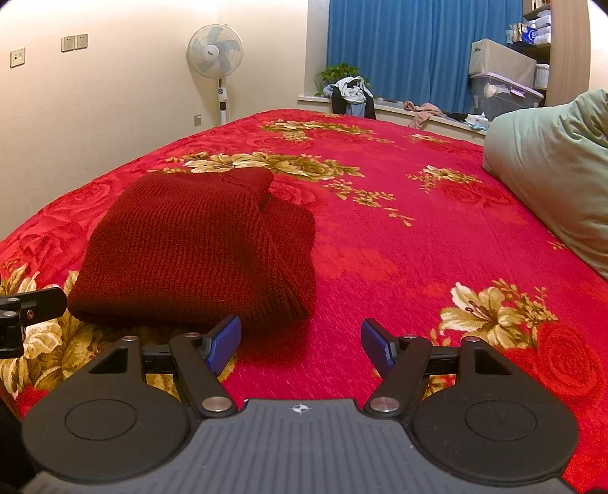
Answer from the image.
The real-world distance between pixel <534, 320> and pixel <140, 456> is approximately 43.7 cm.
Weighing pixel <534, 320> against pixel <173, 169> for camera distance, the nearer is pixel <534, 320>.
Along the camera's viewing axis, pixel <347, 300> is 31.4 cm out.
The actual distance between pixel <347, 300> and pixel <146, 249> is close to 22.0 cm.
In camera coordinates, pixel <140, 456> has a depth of 3.6 cm.
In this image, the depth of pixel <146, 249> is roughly 24.9 cm.
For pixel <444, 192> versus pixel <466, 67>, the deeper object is pixel <466, 67>.
